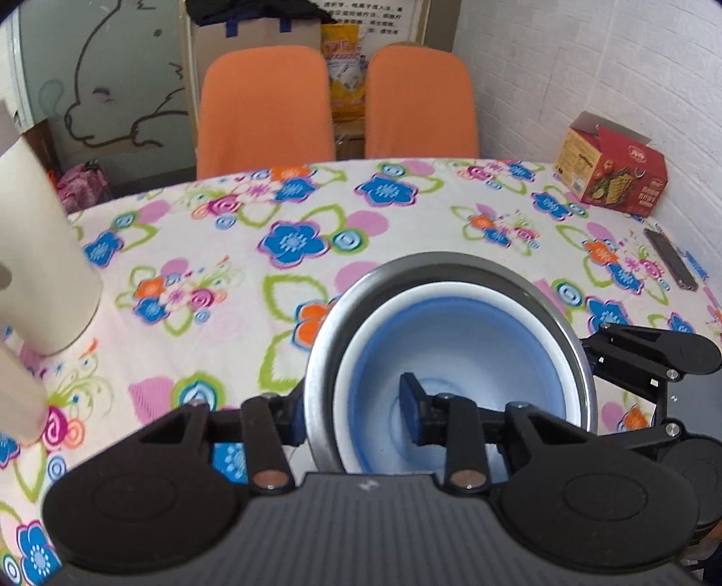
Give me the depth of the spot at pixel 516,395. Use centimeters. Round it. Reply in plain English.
It's about 15 cm away.
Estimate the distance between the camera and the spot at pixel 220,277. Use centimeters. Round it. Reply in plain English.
Estimated at 33 cm.
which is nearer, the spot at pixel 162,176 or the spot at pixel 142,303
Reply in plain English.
the spot at pixel 142,303
